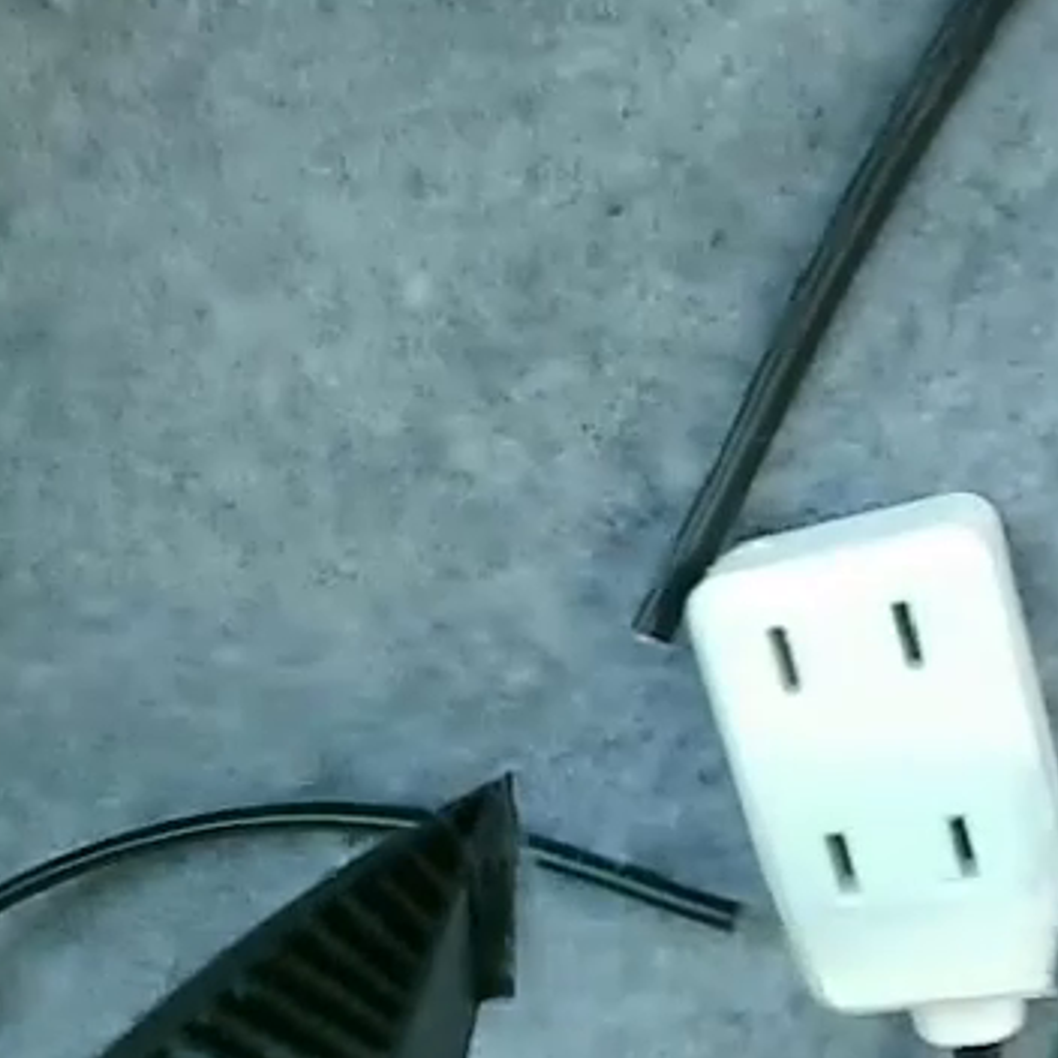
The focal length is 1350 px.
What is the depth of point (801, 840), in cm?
14.0
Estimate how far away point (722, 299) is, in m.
0.145
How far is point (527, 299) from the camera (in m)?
0.151
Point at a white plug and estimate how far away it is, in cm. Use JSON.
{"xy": [861, 644], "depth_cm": 13.3}
